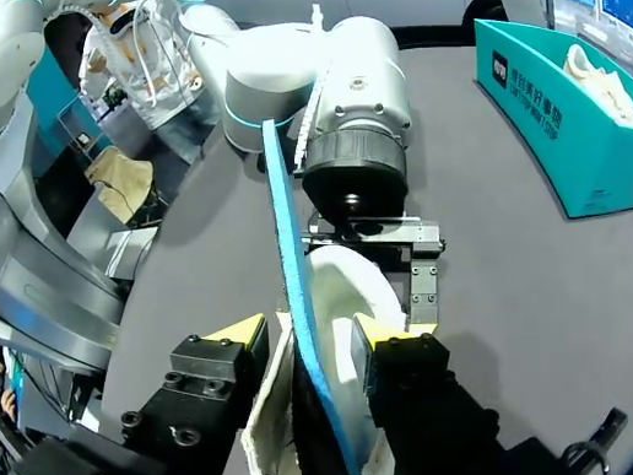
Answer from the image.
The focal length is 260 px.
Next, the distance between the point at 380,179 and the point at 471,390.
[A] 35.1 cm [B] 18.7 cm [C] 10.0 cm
B
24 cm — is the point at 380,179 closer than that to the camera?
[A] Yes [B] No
A
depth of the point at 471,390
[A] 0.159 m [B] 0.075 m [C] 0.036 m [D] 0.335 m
A
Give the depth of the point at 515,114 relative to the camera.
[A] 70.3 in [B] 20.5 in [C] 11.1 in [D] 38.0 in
C
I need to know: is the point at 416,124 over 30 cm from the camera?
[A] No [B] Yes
B
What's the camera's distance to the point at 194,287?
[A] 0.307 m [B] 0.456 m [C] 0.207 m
A
